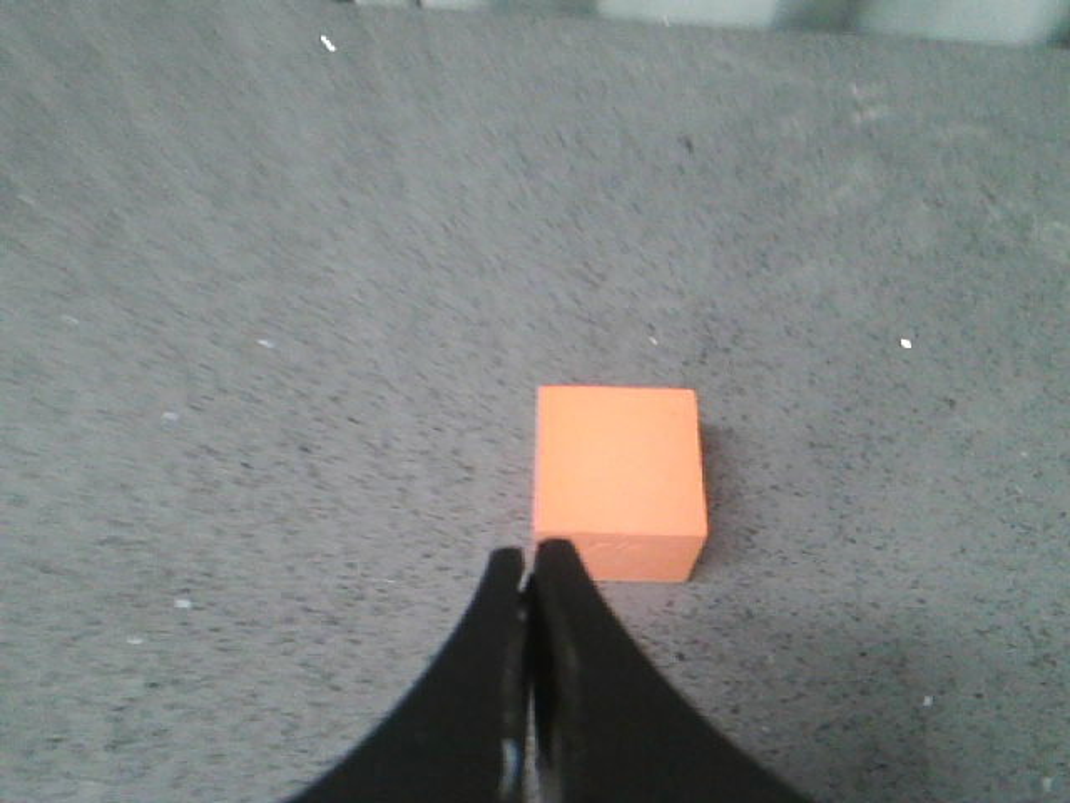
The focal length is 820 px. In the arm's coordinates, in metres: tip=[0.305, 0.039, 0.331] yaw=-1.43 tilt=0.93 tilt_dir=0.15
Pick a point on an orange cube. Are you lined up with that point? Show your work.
Orange cube: pixel (617, 482)
Spot straight below the gripper: (558, 798)
Gap right in the image ≈ 0.025 m
Gap up in the image ≈ 0.095 m
Image right, in the arm's axes = (cos(yaw), sin(yaw)) = (cos(-1.43), sin(-1.43)) = (0.140, -0.990)
Image up, in the arm's axes = (-sin(yaw), cos(yaw)) = (0.990, 0.140)
Move = gap right × image right + gap up × image up = 0.025 × (0.140, -0.990) + 0.095 × (0.990, 0.140) = (0.098, -0.011) m
Goal = tip + move = (0.305, 0.039) + (0.098, -0.011) = (0.403, 0.028) m
Distance to move = √(0.098² + (-0.011)²) = 0.099 m
Lined up (within 0.02 m)? 0.099 ≥ 0.02, so no
